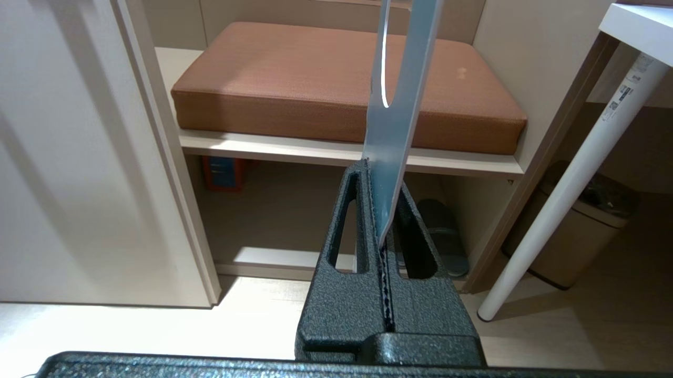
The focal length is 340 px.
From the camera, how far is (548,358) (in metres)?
0.802

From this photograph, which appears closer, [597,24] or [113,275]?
[597,24]

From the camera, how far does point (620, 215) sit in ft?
2.527

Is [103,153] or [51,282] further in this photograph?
[51,282]

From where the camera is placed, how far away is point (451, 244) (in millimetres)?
910

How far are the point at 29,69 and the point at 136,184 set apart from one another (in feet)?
0.693

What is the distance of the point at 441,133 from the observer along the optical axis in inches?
26.17

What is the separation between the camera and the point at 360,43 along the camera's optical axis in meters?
0.861

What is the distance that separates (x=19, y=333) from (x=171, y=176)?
0.587 m

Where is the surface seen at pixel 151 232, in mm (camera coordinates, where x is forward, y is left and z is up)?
(659, 363, -79)

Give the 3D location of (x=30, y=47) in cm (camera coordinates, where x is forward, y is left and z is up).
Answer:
(43.3, 39.6, 18.6)

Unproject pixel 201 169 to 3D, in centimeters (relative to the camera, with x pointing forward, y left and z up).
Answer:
(100.5, 40.6, 6.5)

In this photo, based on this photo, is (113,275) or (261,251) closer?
(113,275)

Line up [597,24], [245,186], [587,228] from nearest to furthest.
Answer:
[597,24]
[587,228]
[245,186]

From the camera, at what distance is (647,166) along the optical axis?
1.224m

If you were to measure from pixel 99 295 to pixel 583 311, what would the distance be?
48.54 inches

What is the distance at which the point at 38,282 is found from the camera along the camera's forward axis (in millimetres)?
761

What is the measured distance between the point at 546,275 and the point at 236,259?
2.816 ft

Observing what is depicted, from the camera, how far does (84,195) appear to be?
0.595 m

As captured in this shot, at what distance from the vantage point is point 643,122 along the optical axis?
3.610 ft

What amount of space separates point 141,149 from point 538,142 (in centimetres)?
68.1

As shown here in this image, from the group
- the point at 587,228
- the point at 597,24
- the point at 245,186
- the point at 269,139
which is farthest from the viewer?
the point at 245,186

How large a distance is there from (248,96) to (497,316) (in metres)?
0.799
